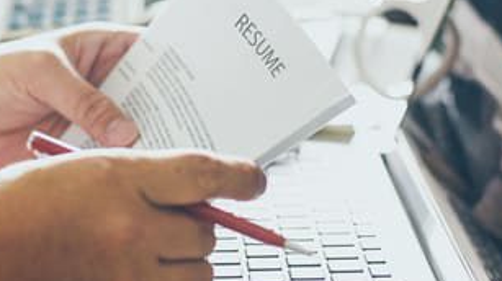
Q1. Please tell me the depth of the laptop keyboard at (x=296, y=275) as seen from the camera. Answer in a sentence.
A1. The distance between the lens and the laptop keyboard at (x=296, y=275) is 89.2 cm.

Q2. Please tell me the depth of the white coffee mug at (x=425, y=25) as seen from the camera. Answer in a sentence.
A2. The distance between the lens and the white coffee mug at (x=425, y=25) is 116.3 cm.

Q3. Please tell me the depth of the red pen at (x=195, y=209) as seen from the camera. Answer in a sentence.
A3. The distance between the lens and the red pen at (x=195, y=209) is 81.9 cm.

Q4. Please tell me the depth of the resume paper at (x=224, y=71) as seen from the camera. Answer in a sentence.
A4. The distance between the lens and the resume paper at (x=224, y=71) is 89.3 cm.

